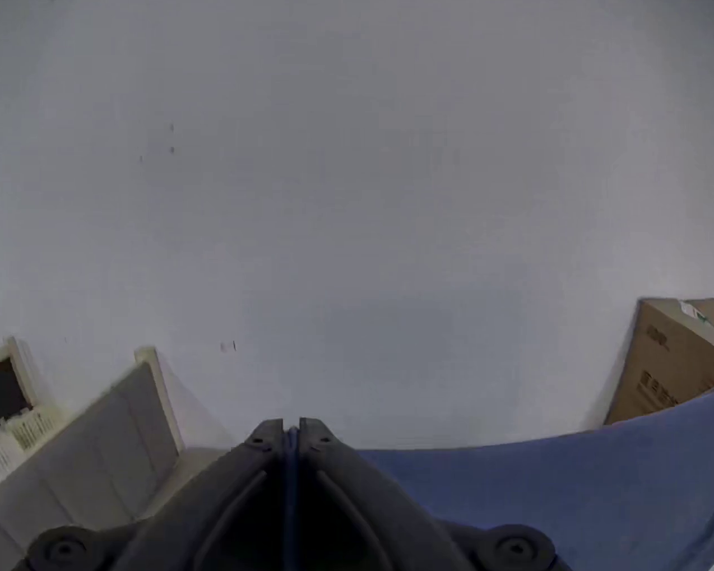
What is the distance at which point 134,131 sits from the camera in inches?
25.18

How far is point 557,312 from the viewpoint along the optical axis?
762 millimetres

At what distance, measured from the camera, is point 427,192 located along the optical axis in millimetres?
690

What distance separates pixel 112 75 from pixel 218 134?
1.406 feet

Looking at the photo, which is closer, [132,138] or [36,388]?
[132,138]

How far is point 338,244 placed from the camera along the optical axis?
0.726 m

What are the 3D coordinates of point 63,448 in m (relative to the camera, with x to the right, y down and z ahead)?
(-0.597, 0.355, 0.409)

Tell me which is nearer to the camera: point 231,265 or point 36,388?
point 231,265

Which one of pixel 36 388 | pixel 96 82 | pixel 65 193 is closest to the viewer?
pixel 96 82

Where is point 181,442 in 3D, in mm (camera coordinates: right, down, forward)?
(-573, 543, 881)

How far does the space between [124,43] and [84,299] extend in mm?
830

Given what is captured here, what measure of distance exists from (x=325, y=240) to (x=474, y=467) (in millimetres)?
787

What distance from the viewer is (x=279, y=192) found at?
69.4cm

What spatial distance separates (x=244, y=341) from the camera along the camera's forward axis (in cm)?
79.9

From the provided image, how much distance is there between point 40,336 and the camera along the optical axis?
819 mm

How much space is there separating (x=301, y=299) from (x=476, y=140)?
21.93 inches

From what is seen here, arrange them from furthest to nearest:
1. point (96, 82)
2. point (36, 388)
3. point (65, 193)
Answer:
point (36, 388) → point (65, 193) → point (96, 82)

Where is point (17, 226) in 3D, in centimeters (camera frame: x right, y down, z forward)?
(-123.8, -24.1, 69.6)

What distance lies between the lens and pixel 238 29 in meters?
0.574

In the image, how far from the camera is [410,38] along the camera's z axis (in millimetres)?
586

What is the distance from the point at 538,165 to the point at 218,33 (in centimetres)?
83.2

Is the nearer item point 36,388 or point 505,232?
point 505,232

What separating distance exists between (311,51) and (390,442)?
1051 millimetres
